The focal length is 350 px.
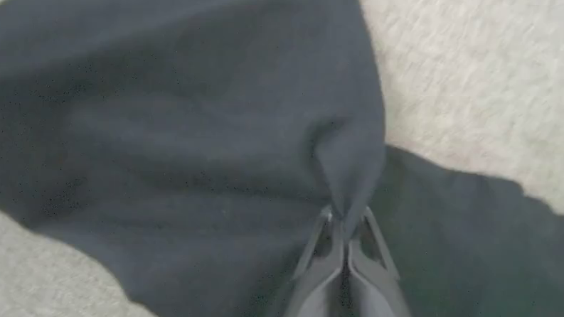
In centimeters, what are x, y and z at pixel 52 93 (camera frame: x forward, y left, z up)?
(9.6, 5.5, 1.6)

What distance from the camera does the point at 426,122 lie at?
107 mm

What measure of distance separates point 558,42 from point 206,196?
130 mm

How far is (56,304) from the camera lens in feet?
0.376

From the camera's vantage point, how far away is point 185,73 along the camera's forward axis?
0.312 ft

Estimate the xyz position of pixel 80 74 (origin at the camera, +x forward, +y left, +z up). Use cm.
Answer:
(9.5, 4.9, 2.0)

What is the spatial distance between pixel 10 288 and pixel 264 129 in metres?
0.095

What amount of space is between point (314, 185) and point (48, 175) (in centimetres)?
6.4

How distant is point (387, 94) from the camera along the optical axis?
109mm

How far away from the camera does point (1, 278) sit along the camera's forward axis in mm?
118

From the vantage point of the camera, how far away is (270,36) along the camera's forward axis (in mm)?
95

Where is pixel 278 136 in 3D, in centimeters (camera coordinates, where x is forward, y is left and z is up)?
(8.6, 0.1, 0.5)

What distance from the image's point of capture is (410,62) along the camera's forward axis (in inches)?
4.47

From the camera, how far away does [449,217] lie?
0.267 ft

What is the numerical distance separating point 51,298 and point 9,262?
1.7 cm

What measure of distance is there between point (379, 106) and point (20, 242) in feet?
0.363

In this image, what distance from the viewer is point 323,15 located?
0.310ft

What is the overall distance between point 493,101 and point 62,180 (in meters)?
0.125
